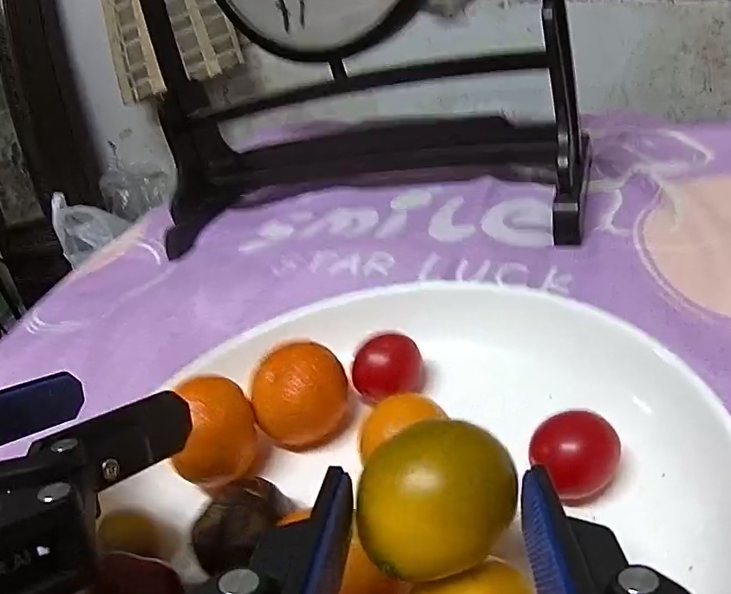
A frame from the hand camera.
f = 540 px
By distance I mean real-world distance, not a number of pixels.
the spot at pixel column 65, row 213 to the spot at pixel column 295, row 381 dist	1.129 m.
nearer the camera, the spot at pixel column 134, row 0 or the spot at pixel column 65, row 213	The spot at pixel column 134, row 0.
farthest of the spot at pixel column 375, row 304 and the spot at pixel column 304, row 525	The spot at pixel column 375, row 304.
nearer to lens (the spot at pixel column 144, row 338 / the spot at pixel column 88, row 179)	The spot at pixel column 144, row 338.
